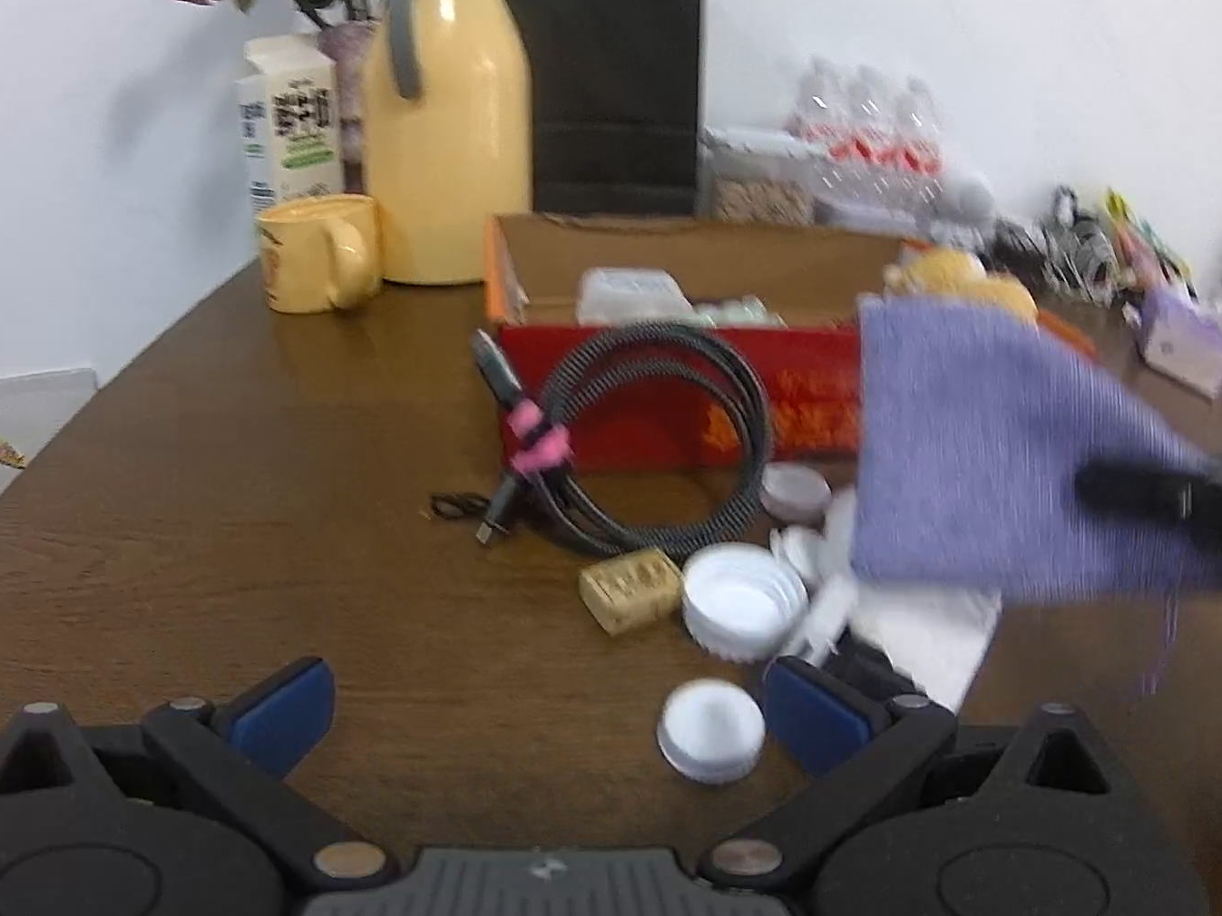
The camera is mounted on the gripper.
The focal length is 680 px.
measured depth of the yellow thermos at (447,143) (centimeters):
46.7
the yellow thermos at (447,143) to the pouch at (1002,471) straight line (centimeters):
45.1
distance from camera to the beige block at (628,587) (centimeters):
22.3
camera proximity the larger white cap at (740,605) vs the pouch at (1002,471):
pouch
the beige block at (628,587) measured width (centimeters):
3.4
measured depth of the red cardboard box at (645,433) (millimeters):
285
